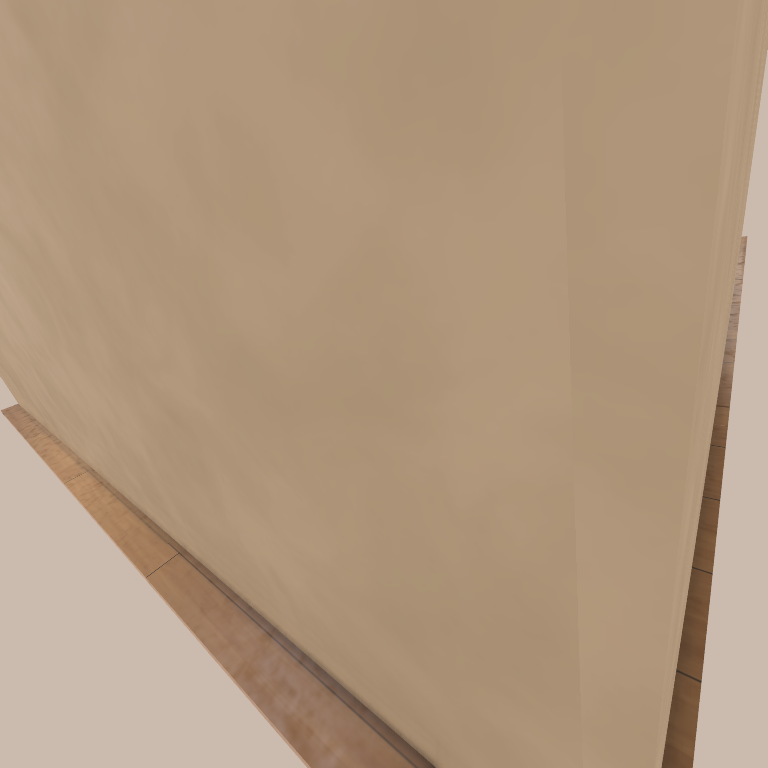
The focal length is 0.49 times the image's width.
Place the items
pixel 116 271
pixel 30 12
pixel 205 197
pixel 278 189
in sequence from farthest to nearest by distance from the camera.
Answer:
pixel 116 271 > pixel 30 12 > pixel 205 197 > pixel 278 189

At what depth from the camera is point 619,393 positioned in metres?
0.226

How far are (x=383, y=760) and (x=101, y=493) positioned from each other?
183.1cm

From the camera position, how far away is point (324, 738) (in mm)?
819

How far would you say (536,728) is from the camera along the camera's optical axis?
0.448m

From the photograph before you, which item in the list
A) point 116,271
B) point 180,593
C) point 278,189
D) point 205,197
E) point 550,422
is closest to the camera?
point 550,422

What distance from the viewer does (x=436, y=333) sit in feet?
0.949

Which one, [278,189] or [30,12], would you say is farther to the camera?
[30,12]

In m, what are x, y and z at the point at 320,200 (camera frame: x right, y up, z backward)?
(-0.049, 0.140, -0.302)

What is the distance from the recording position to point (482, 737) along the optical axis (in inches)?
21.66

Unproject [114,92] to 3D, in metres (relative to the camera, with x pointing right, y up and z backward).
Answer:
(-0.281, 0.304, -0.413)

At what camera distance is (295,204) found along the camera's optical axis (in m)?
0.321

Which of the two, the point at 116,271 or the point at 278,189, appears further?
the point at 116,271

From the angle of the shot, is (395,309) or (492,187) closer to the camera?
(492,187)

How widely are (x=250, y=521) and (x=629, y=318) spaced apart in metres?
0.763

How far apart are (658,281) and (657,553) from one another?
177 mm

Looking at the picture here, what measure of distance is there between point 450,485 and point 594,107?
28.1 cm

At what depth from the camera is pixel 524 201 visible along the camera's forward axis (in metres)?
0.213

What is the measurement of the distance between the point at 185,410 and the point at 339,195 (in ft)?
1.920

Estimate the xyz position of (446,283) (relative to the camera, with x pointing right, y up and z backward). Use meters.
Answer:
(0.042, 0.067, -0.265)

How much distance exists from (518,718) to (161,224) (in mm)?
722

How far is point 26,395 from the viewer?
2.845 metres

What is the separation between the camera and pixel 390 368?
33.6 centimetres
